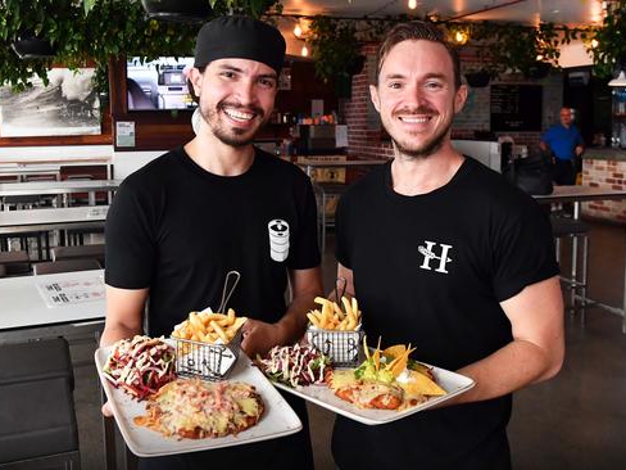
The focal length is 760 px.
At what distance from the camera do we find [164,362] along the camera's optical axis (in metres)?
1.60

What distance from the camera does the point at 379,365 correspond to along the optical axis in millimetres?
1549

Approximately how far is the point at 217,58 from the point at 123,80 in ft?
22.5

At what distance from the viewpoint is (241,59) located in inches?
71.9

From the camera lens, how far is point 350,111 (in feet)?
42.4

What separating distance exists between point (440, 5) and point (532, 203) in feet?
31.2

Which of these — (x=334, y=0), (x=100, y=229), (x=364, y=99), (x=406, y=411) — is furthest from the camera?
(x=364, y=99)

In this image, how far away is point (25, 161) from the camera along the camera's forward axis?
12792 mm

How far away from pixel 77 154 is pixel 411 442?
12.4 meters

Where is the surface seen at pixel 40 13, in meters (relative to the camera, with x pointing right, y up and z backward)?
(-1.78, 1.45, -4.97)

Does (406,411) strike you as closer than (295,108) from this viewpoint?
Yes

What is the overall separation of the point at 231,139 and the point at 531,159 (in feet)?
24.1

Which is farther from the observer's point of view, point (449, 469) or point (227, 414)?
point (449, 469)

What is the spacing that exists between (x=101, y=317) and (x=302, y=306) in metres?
1.07

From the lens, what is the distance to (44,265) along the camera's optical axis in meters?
4.41

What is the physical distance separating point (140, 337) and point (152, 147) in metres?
7.17

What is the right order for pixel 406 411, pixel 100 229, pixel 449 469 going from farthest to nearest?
pixel 100 229 → pixel 449 469 → pixel 406 411

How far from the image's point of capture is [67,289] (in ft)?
10.6

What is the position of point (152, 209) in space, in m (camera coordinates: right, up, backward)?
(-0.39, 0.06, -1.84)

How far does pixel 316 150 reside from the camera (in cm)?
1129

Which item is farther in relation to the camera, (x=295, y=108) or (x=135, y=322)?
(x=295, y=108)

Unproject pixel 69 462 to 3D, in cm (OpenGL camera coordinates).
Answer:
(-77, -72, -241)

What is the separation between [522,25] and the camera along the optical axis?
1222 centimetres
